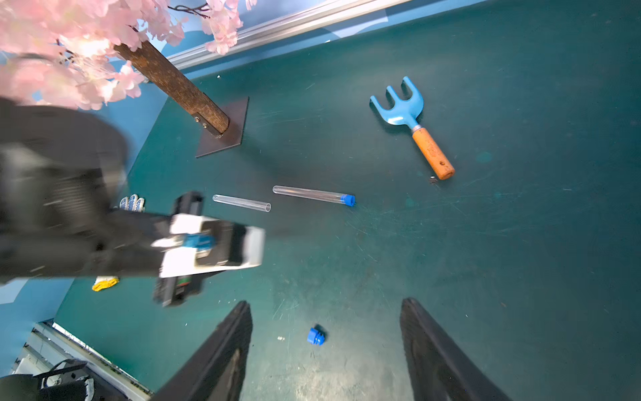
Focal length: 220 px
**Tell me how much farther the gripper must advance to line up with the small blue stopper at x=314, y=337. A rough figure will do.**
0.12m from the fingertips.

